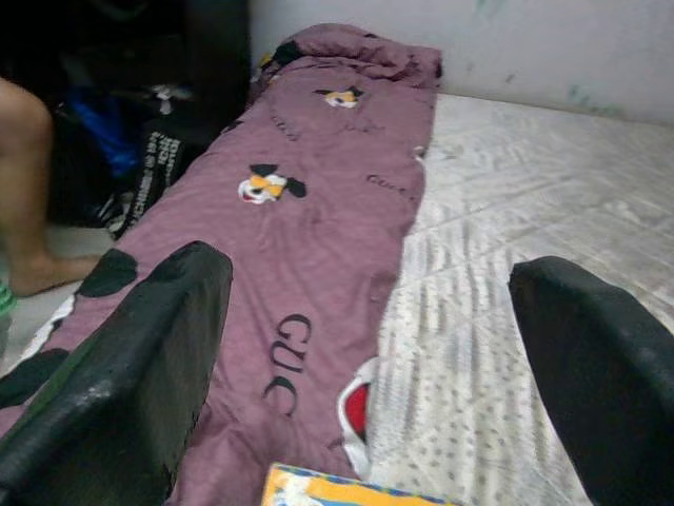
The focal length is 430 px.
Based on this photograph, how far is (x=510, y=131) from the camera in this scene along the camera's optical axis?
1.097 meters

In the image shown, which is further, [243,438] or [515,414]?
[515,414]

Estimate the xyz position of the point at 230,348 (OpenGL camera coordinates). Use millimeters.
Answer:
(-120, -111, -480)

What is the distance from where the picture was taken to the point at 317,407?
429 millimetres

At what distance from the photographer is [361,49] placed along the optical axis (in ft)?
3.914

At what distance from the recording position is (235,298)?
53.8 cm

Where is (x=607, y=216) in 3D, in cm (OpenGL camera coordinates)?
(50.9, 6.2, -80.7)

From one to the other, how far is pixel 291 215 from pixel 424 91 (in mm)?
689

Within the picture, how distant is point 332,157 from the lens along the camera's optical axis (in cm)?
85.2

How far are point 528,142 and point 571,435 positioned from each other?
3.595 ft

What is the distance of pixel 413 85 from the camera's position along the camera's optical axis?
3.872ft

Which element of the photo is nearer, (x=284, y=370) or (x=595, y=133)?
(x=284, y=370)

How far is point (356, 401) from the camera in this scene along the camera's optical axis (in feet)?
1.437

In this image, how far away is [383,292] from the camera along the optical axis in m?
0.580

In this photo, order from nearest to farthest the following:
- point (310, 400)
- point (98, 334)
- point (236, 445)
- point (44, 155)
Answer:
point (98, 334), point (236, 445), point (310, 400), point (44, 155)

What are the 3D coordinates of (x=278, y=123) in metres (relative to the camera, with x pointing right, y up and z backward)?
(-0.129, 0.276, -0.947)

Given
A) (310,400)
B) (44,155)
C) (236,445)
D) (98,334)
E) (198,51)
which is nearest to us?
(98,334)

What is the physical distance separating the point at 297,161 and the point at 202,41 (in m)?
0.474

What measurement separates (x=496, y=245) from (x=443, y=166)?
27.0 cm

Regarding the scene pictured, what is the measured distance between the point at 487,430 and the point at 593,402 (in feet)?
1.422

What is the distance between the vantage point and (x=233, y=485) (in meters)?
0.346

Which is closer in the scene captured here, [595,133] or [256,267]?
[256,267]

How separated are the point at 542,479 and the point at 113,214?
4.168 ft
